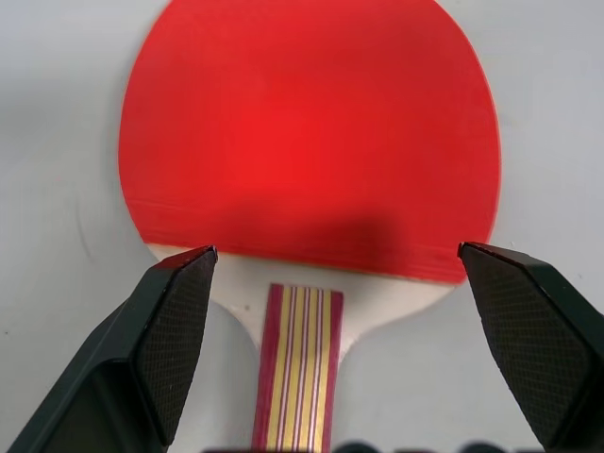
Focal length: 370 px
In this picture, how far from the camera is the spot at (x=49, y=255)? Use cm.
14.3cm
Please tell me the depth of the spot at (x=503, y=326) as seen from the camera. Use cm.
8.2cm
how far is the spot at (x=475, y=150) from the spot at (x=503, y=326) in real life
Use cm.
8.3cm
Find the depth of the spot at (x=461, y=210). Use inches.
5.4in
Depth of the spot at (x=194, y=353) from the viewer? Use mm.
85mm
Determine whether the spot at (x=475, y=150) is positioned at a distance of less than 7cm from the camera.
No
